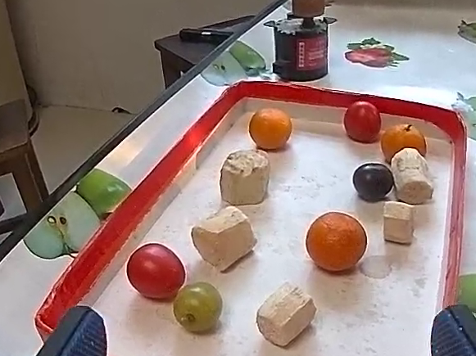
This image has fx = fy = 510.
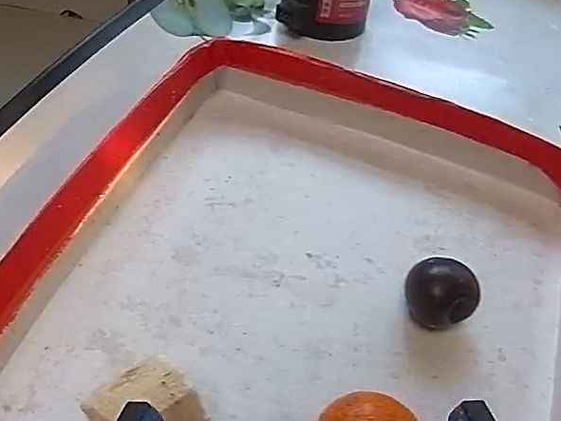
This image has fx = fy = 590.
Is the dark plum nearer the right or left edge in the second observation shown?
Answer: right
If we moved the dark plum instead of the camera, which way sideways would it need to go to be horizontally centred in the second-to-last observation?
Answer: left
